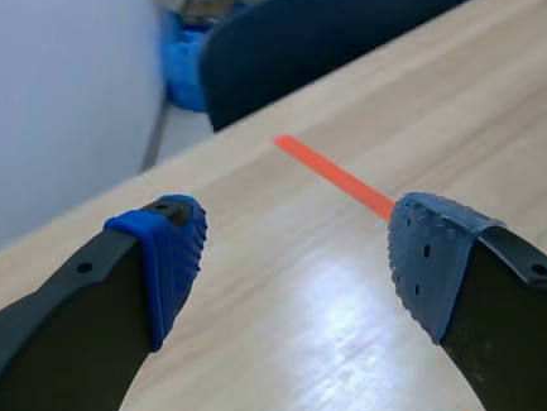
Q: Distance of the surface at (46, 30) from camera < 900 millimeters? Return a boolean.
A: false
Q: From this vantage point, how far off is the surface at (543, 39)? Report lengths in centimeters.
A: 60.8 centimeters
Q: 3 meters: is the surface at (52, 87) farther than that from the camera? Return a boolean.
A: false
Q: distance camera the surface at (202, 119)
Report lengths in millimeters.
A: 2063 millimeters
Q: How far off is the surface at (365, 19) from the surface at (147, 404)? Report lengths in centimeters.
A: 56.6 centimeters
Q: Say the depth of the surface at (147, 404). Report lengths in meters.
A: 0.337 meters
